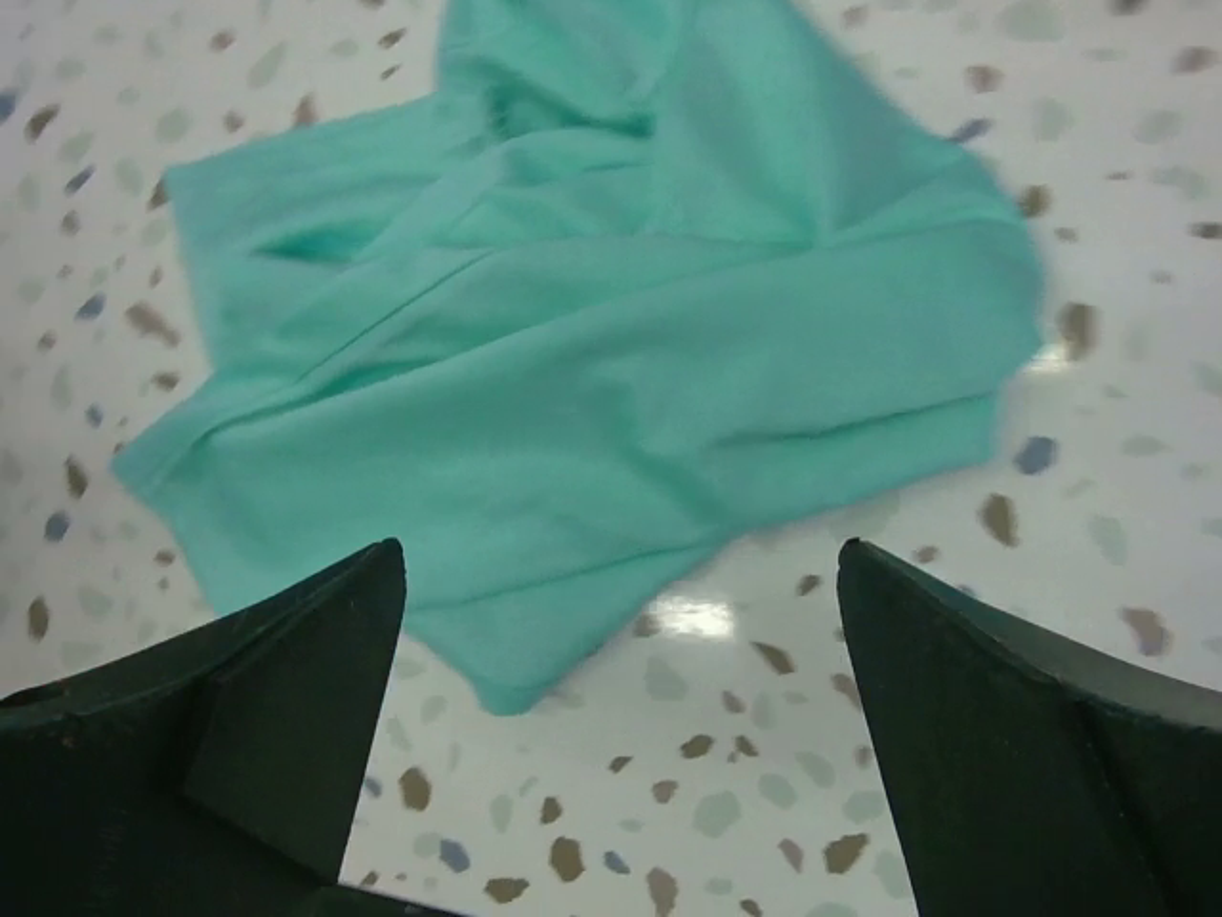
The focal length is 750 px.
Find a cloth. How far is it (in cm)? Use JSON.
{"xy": [631, 300], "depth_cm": 26.3}
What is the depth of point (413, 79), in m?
0.304
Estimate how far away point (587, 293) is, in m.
0.270
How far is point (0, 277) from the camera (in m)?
0.347
